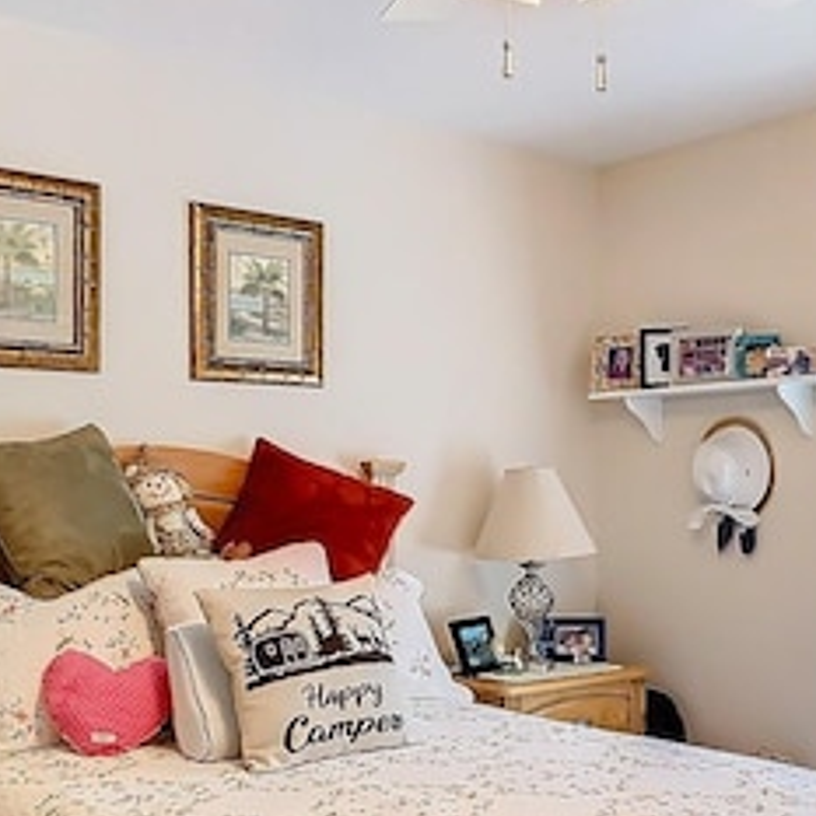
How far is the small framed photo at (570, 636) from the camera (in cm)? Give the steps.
Edge pixels: (540, 639), (607, 639)
Physical span ≈ 23.7 cm
Span in the image = 607 - 540 = 67 px
Focal length ≈ 1170 px
Depth = focal length * physical span / span in the image = 1170 * 23.7 / 67 = 413.9 cm
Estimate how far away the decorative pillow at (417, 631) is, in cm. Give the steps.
Edge pixels: (383, 569), (447, 707)
Physical span ≈ 41.3 cm
Span in the image = sqrt((447 - 383)^2 + (707 - 569)^2) = 152 px
Depth = focal length * physical span / span in the image = 1170 * 41.3 / 152 = 317.9 cm
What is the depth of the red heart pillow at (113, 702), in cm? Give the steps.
Edge pixels: (40, 702), (171, 702)
Physical span ≈ 28.9 cm
Span in the image = 171 - 40 = 131 px
Depth = focal length * physical span / span in the image = 1170 * 28.9 / 131 = 258.1 cm
